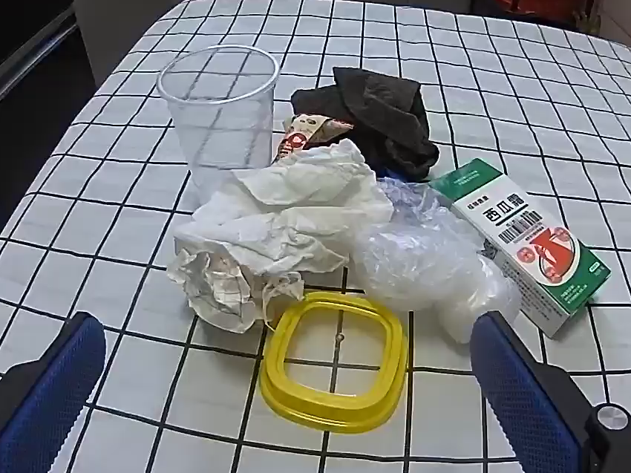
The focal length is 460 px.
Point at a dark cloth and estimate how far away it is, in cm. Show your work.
Pixel: (386, 108)
Endpoints: (335, 82), (436, 157)
Span in the image = sqrt((436 - 335)^2 + (157 - 82)^2) = 126 px
Real span ≈ 8.5 cm
Depth = focal length * real span / span in the image = 460 * 8.5 / 126 = 31.0 cm
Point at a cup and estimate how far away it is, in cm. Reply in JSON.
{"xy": [237, 139], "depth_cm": 26.1}
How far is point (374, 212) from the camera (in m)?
0.244
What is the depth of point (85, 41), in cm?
87.2
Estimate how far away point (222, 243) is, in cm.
20.3
